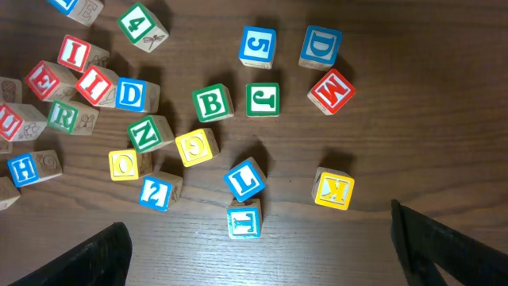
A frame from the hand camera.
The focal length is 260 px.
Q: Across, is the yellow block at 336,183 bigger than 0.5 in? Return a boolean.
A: True
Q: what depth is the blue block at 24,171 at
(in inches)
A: 10.5 in
